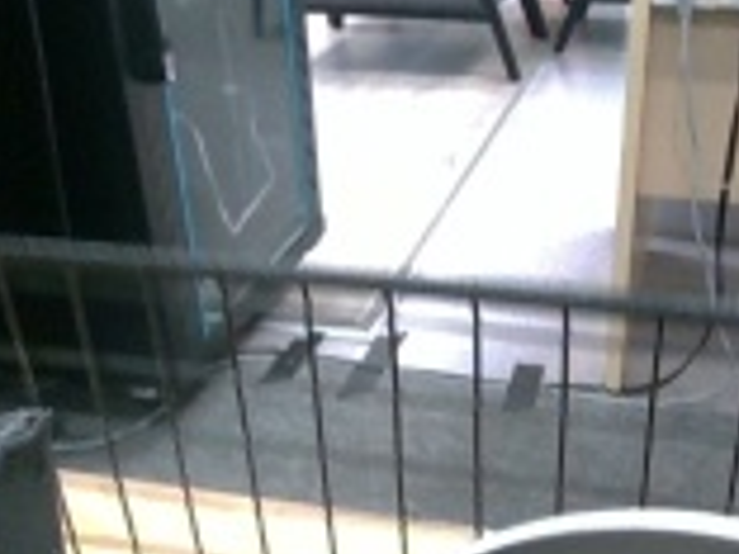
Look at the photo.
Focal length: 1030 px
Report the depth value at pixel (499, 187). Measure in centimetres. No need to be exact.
238cm
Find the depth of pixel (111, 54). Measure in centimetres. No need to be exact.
126cm
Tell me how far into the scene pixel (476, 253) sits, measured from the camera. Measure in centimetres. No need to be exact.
207cm
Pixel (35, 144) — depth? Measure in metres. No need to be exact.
1.29m
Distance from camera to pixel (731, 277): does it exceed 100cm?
Yep
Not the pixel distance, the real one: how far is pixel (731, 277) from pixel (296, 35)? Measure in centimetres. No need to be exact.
91cm
